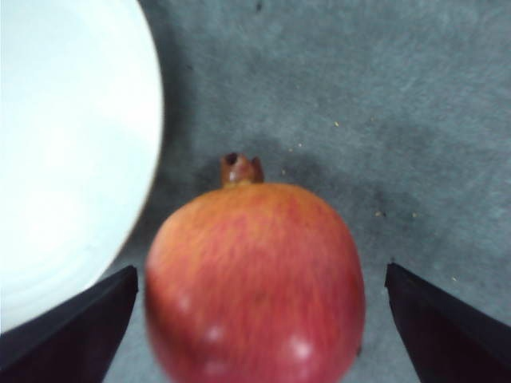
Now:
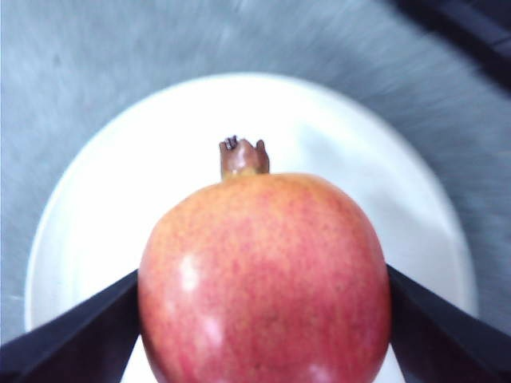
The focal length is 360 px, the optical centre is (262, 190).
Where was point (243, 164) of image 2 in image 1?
moved
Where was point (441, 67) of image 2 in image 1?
out of view
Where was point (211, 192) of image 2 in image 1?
moved
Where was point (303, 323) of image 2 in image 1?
moved
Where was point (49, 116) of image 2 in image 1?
out of view
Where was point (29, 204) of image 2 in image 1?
out of view
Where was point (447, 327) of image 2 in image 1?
on the gripper
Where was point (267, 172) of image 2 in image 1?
moved
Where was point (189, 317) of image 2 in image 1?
moved
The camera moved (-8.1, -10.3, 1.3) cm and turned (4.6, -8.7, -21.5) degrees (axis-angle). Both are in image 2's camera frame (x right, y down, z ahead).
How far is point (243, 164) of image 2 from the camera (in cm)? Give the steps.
Match in image 1: it moved, so can't triangulate
Depth ≈ 10.5 cm
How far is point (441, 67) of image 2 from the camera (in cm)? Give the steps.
Match in image 1: out of view, so can't triangulate
Depth ≈ 18.2 cm
